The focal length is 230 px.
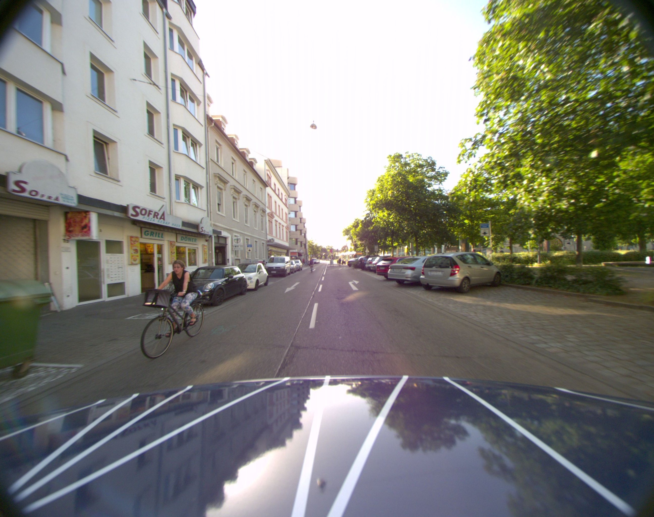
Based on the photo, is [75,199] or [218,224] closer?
[75,199]

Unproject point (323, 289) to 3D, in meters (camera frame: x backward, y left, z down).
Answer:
(-12.34, 0.25, 1.54)

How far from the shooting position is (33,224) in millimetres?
6975

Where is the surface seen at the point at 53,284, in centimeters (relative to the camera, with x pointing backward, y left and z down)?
(-725, 867, 74)

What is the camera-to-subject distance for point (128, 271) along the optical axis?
975cm

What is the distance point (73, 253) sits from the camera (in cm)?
767

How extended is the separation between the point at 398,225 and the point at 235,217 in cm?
1488

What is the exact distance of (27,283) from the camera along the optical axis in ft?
23.9

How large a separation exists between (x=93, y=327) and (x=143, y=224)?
14.8ft

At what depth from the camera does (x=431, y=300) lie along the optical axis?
8.57 metres

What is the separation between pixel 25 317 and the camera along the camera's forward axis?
11.0 ft

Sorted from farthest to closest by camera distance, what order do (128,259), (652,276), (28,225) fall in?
(652,276) > (128,259) > (28,225)

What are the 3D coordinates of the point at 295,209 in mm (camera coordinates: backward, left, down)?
(-65611, 9292, -14684)

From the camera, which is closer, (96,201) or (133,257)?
(96,201)

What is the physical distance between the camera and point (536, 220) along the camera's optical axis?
7954mm

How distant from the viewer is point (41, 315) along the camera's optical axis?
11.4ft

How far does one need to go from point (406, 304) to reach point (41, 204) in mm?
10830

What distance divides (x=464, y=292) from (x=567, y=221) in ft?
12.7

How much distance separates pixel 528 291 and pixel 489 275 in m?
1.39

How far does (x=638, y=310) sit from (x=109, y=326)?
13.6m

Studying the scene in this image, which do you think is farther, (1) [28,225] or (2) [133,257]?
(2) [133,257]

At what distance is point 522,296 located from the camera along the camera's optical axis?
8647 millimetres

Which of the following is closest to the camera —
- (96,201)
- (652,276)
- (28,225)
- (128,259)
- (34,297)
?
(34,297)
